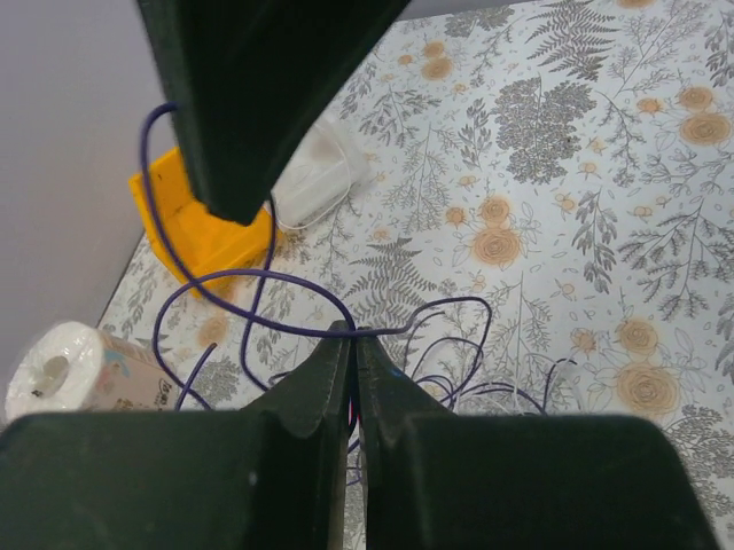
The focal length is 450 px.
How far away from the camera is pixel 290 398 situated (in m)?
0.085

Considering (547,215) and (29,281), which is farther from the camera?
(29,281)

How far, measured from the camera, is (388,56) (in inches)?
24.49

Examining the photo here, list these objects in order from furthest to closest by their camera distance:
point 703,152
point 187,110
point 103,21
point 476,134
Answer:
1. point 103,21
2. point 476,134
3. point 703,152
4. point 187,110

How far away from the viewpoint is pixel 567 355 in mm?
365

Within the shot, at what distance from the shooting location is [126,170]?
2.039ft

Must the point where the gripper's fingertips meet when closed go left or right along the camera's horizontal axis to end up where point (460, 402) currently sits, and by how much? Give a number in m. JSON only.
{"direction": "right", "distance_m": 0.087}

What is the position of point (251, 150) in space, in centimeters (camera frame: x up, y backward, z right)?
(3.0, -10.5, -2.5)

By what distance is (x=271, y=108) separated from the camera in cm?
10.3

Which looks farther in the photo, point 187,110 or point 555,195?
point 555,195

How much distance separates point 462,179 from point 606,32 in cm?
24.9

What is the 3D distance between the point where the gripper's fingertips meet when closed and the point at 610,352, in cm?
29.1

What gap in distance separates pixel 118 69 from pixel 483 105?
0.480 m

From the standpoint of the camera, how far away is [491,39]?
0.569 metres

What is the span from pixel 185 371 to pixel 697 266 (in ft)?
1.619

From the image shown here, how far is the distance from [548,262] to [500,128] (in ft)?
0.583

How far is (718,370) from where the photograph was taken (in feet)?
1.064

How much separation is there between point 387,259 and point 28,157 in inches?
16.81

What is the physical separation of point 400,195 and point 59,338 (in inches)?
14.57

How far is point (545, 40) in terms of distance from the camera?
53.6cm

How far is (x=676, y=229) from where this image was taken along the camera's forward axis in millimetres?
381

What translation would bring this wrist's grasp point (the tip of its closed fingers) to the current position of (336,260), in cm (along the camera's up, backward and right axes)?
(3.8, -33.8, -2.2)

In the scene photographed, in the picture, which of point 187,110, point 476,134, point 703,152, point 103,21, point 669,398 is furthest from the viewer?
point 103,21

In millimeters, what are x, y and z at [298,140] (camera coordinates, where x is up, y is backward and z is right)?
(34, -111, -15)

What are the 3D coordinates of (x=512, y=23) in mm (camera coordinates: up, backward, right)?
(328, -571, 198)

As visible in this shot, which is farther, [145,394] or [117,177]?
[117,177]

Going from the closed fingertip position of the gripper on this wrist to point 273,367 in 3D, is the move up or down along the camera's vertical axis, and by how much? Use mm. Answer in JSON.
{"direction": "down", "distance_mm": 71}
